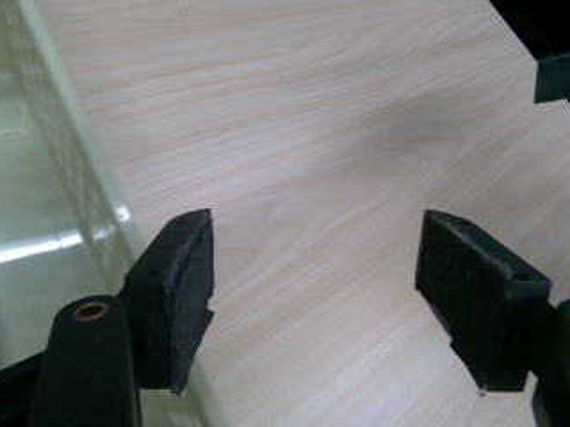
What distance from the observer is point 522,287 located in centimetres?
6.7

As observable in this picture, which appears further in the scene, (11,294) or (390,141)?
(390,141)

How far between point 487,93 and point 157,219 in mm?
356

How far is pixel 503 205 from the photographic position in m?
0.34

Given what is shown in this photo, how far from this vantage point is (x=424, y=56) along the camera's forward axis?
0.38m

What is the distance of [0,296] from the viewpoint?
0.18 m

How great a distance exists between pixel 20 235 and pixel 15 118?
68 mm

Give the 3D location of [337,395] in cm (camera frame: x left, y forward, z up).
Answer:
(-3.0, 22.0, -10.4)

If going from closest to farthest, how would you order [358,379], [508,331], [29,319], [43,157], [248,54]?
[508,331] → [29,319] → [43,157] → [358,379] → [248,54]

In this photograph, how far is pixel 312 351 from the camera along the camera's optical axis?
0.23m

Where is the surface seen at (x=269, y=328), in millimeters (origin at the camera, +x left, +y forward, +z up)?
(9, 221, -66)

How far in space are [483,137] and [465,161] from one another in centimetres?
4.4

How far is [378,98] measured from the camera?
1.087ft

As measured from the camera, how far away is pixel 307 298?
23.6 cm

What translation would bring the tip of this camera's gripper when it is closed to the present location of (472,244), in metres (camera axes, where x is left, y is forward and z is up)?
(-0.029, -0.035, 0.001)

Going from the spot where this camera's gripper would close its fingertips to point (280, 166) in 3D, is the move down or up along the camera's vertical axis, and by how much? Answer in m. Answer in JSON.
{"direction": "up", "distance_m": 0.040}

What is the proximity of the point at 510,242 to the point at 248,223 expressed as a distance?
0.23m

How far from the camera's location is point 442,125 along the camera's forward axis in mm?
350

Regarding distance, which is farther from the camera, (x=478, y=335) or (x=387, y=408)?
(x=387, y=408)

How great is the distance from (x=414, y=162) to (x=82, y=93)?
9.68 inches

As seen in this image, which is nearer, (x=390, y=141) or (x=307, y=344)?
(x=307, y=344)

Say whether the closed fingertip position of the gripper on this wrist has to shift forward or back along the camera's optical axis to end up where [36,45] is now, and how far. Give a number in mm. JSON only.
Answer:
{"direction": "forward", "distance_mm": 31}

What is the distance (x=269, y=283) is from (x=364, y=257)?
7.2cm

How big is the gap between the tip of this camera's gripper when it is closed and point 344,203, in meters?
0.17

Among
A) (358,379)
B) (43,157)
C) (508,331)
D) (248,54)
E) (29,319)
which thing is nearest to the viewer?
(508,331)

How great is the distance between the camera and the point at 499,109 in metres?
0.40

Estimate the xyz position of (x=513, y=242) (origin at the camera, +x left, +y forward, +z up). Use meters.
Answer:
(-0.194, 0.327, -0.025)
